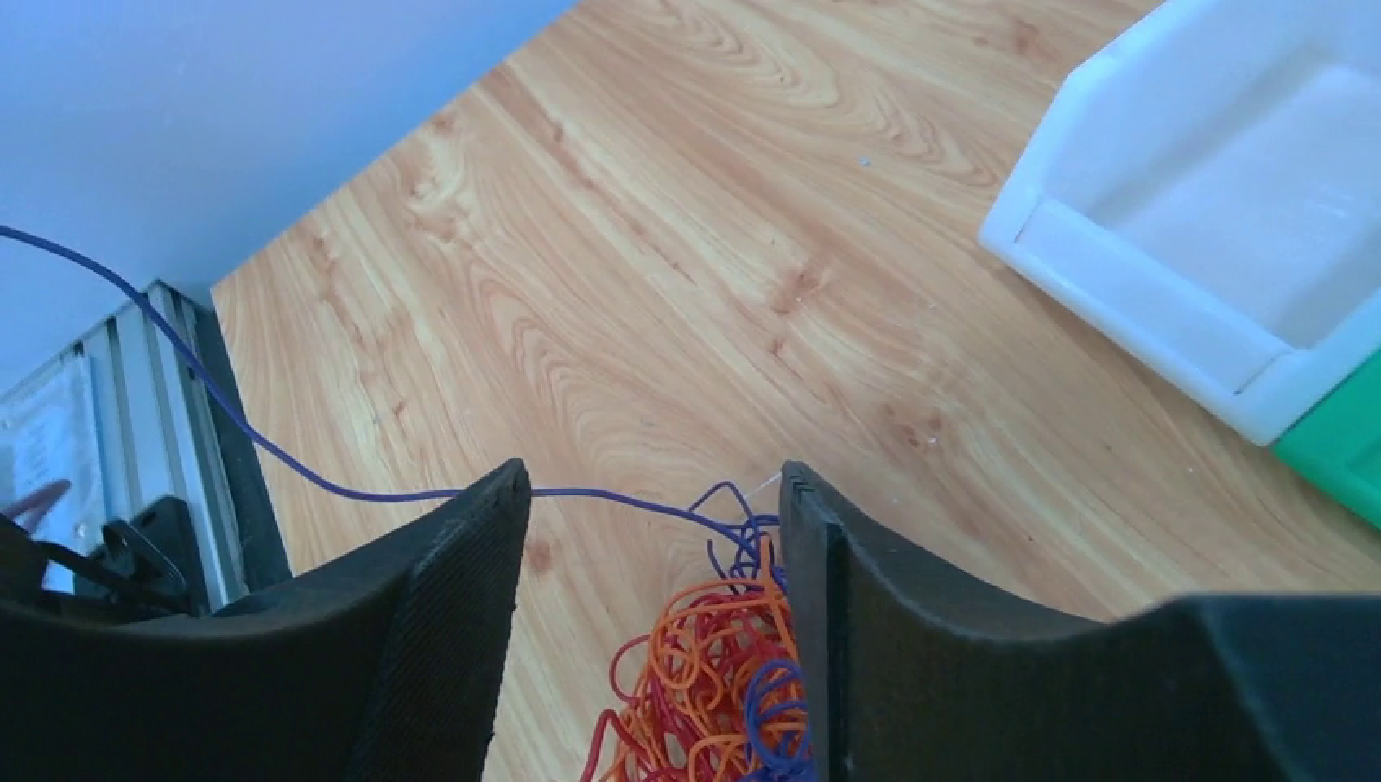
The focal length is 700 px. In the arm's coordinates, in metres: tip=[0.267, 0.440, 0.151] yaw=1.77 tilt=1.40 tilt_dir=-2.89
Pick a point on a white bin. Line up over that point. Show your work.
White bin: at (1186, 215)
Spot straight below the gripper: (785, 617)
Error right in the picture ≈ 0.178 m
Error up in the picture ≈ 0.145 m
Picture right, in the arm's axes = (cos(yaw), sin(yaw)) = (cos(1.77), sin(1.77)) = (-0.198, 0.980)
Picture up, in the arm's axes = (-sin(yaw), cos(yaw)) = (-0.980, -0.198)
Move = error right × picture right + error up × picture up = 0.178 × (-0.198, 0.980) + 0.145 × (-0.980, -0.198) = (-0.177, 0.146) m
New position = tip + move = (0.267, 0.440) + (-0.177, 0.146) = (0.090, 0.586) m
Distance to move = √((-0.177)² + 0.146²) = 0.229 m
Already lined up (within 0.02 m)? 0.229 ≥ 0.02, so no
